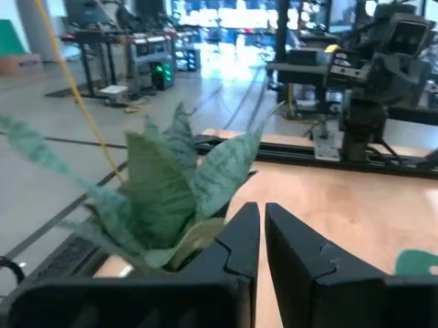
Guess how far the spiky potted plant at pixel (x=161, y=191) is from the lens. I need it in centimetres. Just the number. 19.9
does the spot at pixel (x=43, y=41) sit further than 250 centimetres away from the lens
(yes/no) Yes.
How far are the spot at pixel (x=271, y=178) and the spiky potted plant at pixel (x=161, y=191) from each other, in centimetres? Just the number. 42.9
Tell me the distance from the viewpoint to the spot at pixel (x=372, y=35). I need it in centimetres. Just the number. 44.4
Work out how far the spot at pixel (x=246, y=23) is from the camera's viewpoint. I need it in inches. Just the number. 193.8
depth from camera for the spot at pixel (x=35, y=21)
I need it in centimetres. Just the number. 536.8
